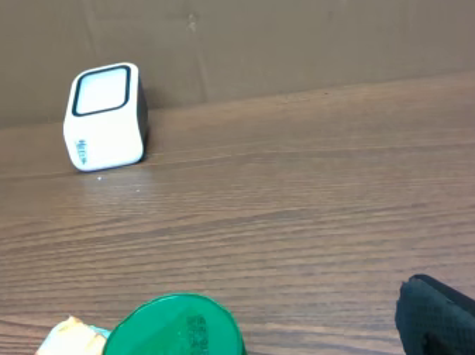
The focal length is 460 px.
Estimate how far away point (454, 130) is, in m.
0.445
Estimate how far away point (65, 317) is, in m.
0.345
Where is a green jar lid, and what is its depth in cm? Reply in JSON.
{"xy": [175, 343], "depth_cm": 20.4}
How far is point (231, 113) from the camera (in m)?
0.597
